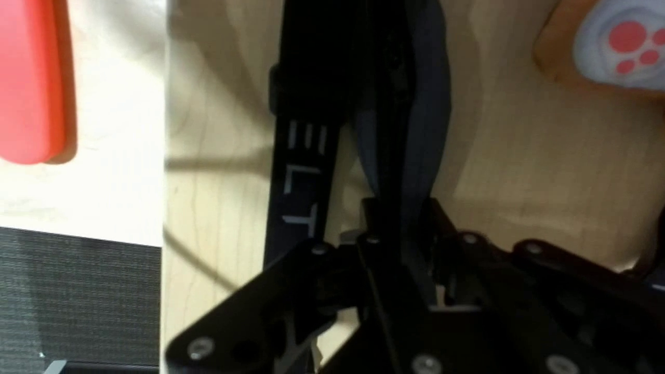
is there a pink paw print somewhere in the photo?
yes, there's one on a pale patch in the top right corner.
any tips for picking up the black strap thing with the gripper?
close the jaws around a thick bunch of the fabric and lift slowly so the loose parts don't slip or snag.
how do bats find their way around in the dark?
most of them use echolocation, making high-pitched sounds and listening for the echoes.
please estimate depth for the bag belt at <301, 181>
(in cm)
roughly 15.5 centimeters
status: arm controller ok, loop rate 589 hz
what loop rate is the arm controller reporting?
589 hz
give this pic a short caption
gripper over a black strap on light wood
